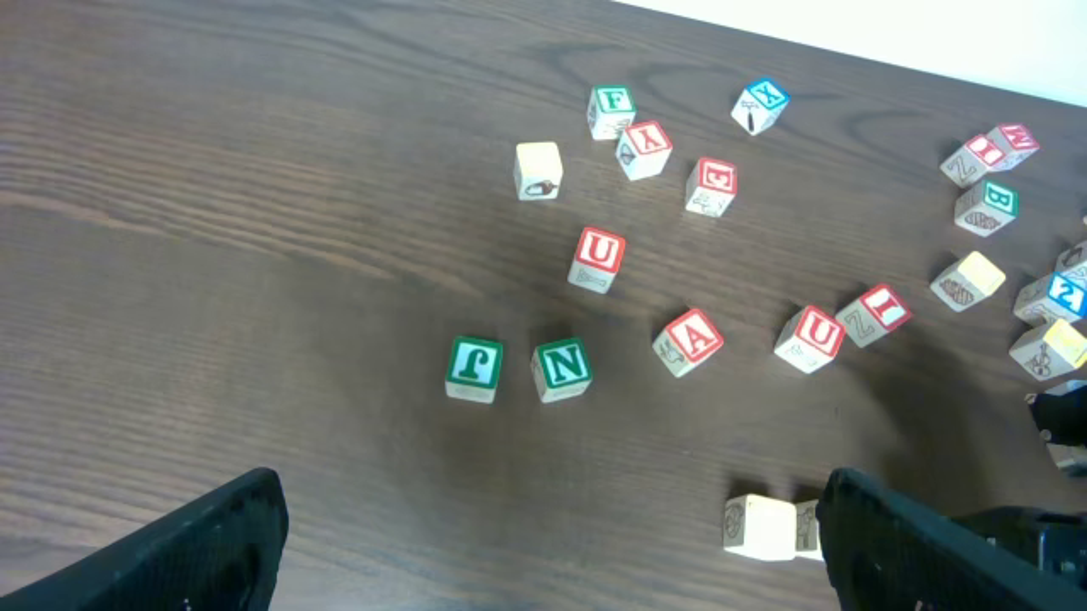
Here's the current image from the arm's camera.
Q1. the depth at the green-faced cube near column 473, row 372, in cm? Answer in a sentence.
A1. Along the camera's viewing axis, the green-faced cube near column 473, row 372 is 32.8 cm out.

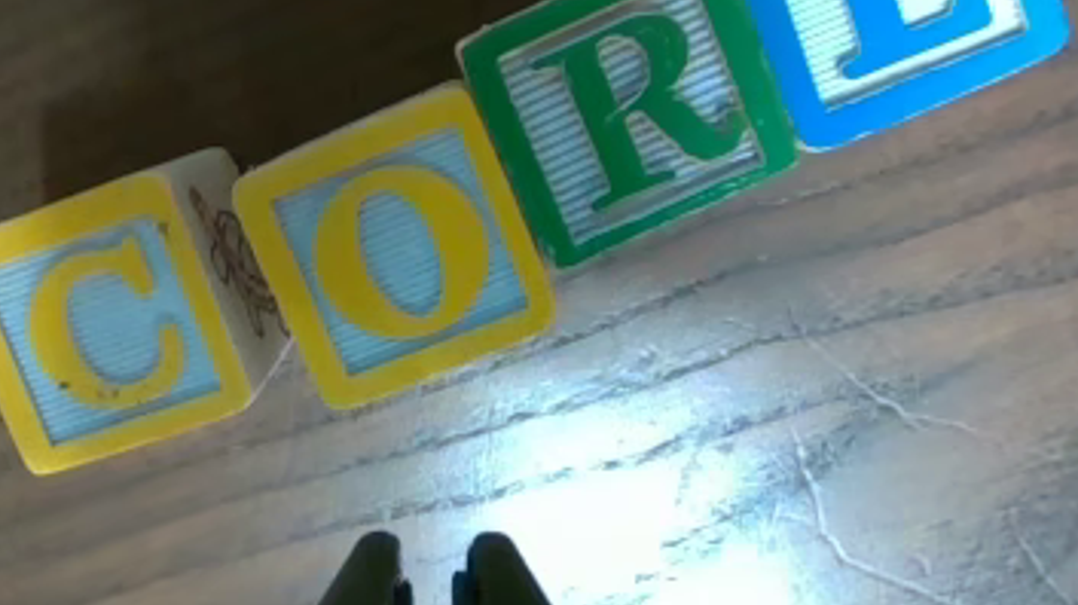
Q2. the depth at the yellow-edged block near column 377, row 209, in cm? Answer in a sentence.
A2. Along the camera's viewing axis, the yellow-edged block near column 377, row 209 is 11.1 cm out.

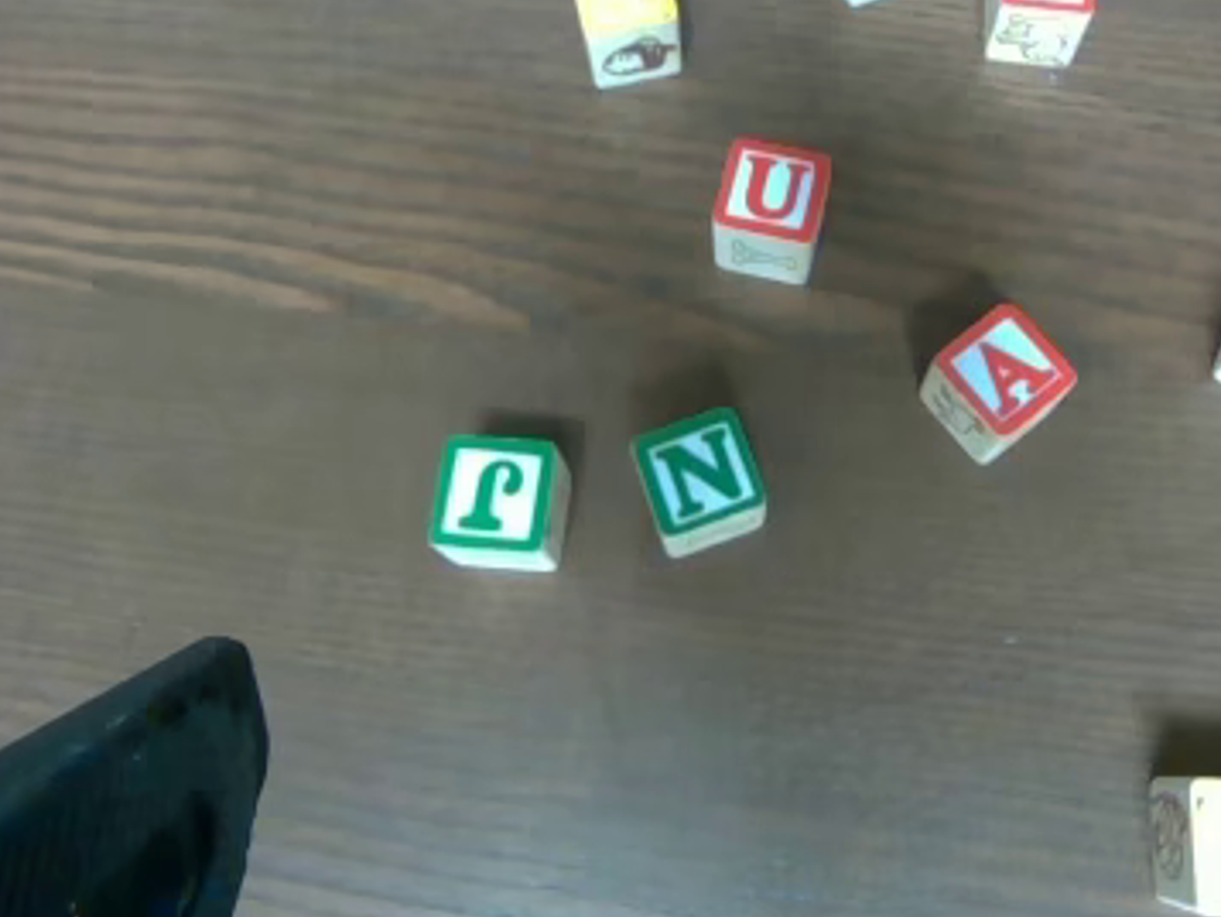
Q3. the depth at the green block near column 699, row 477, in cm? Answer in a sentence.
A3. Along the camera's viewing axis, the green block near column 699, row 477 is 29.3 cm out.

